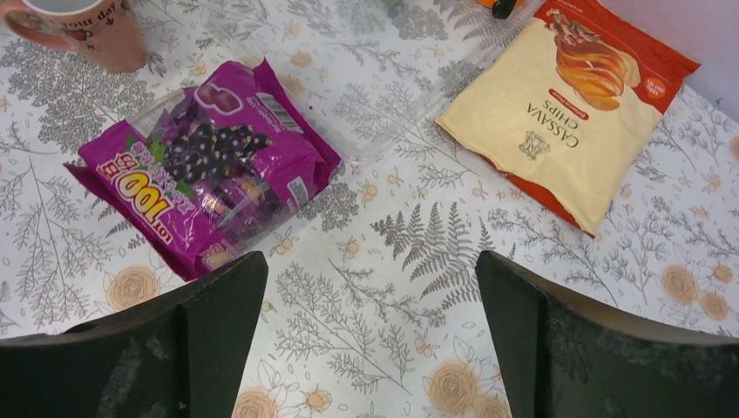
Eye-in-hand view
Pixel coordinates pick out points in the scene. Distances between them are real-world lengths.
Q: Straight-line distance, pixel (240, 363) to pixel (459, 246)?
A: 0.279 m
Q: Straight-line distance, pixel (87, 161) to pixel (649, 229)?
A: 0.530 m
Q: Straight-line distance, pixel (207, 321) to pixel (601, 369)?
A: 0.091 m
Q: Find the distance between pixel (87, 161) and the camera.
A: 0.285 m
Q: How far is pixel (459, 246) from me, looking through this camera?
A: 0.369 m
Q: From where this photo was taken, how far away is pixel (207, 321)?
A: 0.099 m
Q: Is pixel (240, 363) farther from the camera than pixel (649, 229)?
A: No
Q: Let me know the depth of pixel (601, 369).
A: 0.069 m
